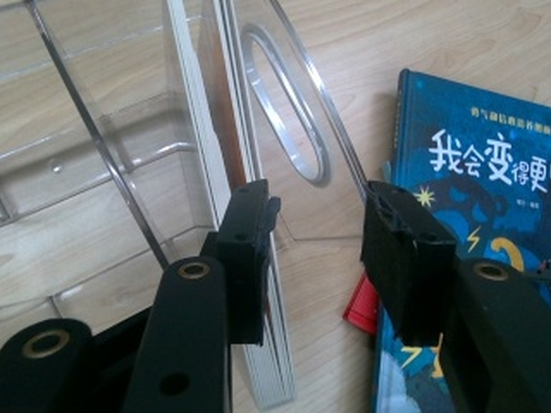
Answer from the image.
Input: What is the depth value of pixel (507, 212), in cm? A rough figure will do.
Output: 30
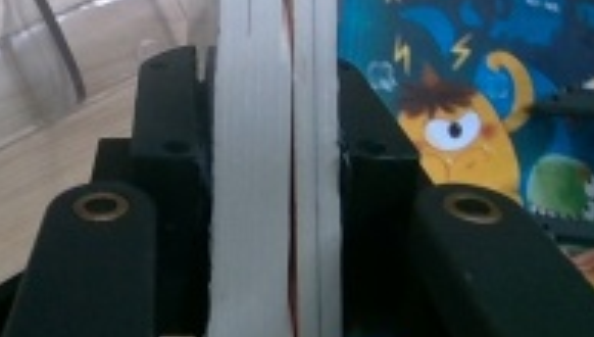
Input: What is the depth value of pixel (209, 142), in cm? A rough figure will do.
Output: 9
